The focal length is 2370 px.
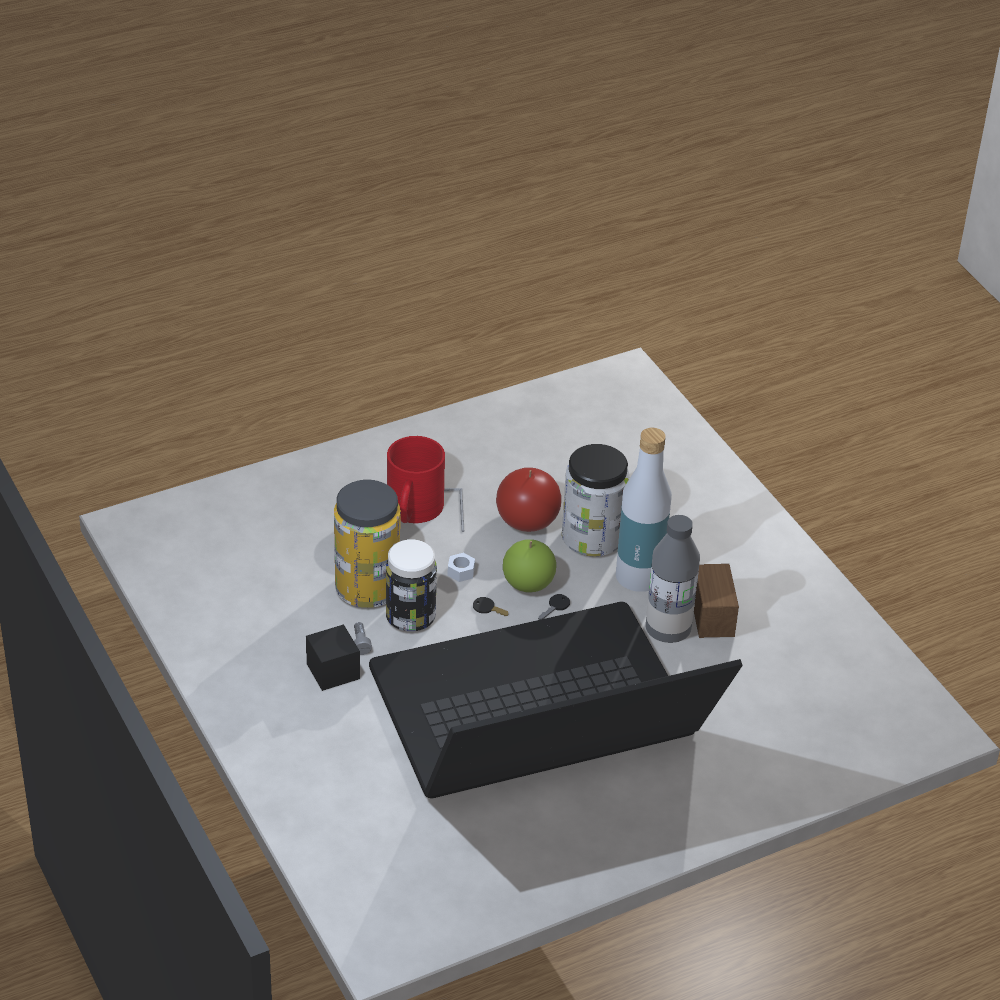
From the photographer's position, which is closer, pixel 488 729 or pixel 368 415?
pixel 488 729

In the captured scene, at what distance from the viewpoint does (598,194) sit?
15.563ft

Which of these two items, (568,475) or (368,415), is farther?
(368,415)

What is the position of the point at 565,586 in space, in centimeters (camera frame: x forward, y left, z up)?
(298.1, -8.2, -10.9)

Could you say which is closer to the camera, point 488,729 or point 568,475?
point 488,729

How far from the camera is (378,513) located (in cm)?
284.7

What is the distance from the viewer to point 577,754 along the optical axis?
2729 millimetres

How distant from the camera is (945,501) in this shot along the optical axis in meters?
4.08

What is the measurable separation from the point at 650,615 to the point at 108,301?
1.85m

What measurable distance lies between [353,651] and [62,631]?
1.119ft

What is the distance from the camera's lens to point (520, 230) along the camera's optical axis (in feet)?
15.23

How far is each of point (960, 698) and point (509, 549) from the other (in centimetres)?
108.1

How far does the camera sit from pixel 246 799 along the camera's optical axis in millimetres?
2700

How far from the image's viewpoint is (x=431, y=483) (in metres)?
3.02

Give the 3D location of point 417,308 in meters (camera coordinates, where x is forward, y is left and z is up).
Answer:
(4.441, 0.155, 0.359)

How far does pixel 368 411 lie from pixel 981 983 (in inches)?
59.93

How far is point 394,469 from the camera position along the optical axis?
3015mm
